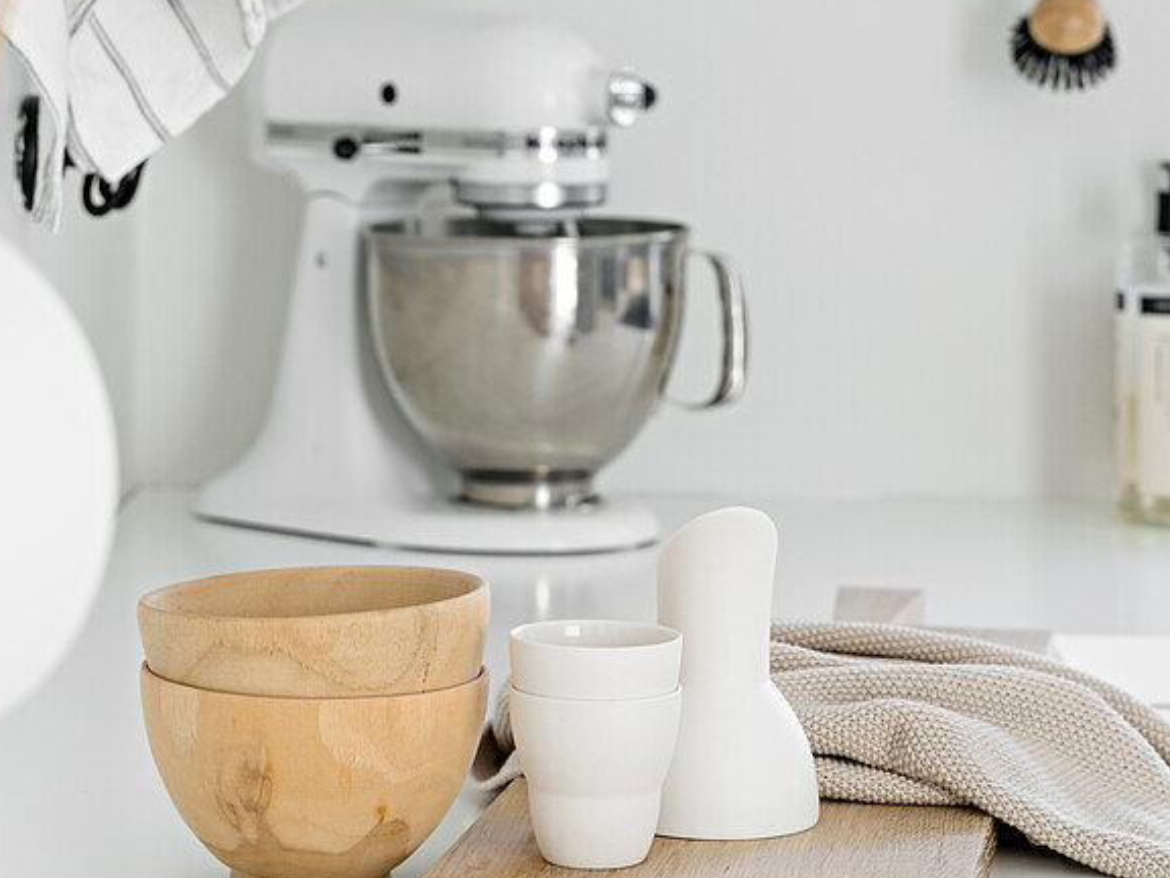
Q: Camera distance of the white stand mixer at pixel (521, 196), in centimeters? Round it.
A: 265
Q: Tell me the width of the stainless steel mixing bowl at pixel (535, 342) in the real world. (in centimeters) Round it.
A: 24
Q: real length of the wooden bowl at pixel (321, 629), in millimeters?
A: 150
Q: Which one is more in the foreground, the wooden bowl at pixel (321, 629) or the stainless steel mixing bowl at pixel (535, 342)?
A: wooden bowl
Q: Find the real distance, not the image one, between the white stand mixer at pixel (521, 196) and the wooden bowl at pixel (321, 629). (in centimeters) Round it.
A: 94
